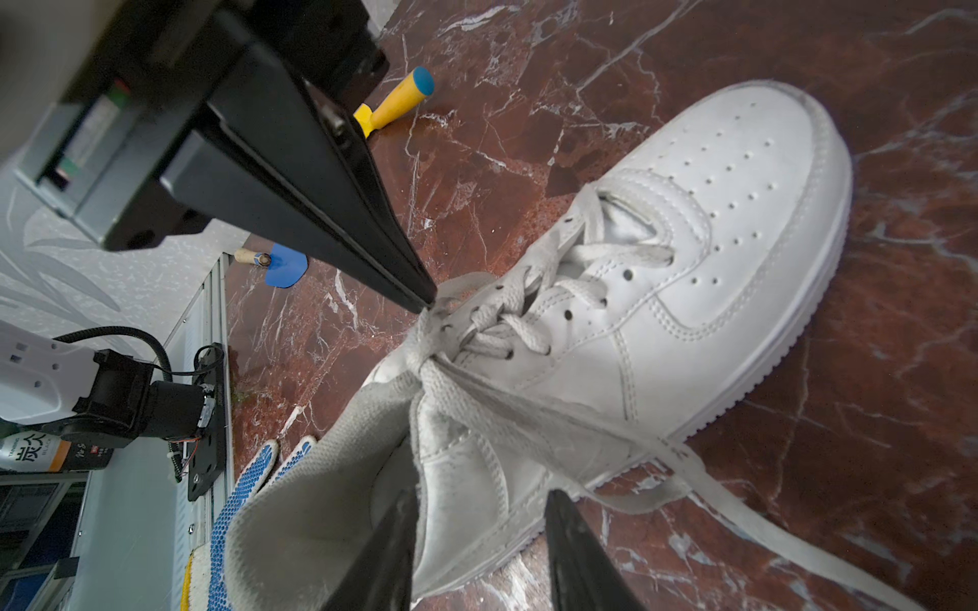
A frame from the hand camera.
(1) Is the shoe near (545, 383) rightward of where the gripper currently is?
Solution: yes
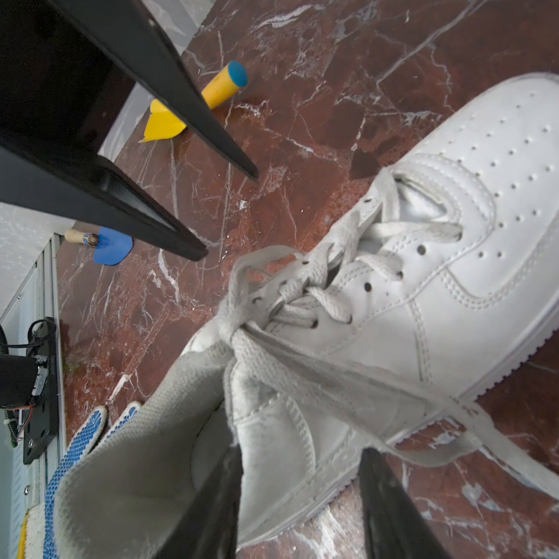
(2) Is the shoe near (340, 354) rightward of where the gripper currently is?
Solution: yes
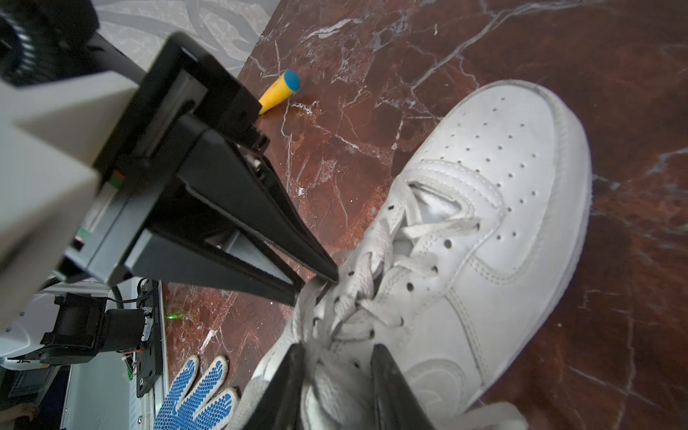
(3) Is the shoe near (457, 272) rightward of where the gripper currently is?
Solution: yes
